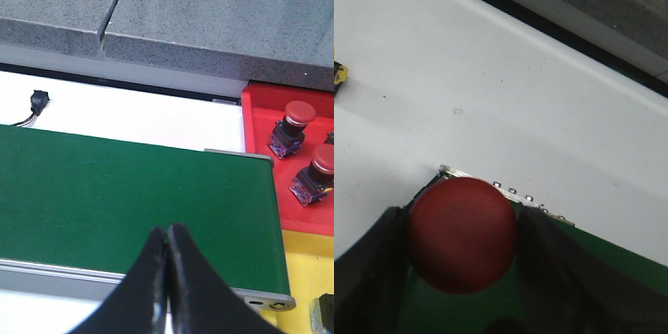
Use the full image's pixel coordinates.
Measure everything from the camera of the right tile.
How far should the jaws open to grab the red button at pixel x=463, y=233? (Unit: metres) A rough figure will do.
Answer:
0.04
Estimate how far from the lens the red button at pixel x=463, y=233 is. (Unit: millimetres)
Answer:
110
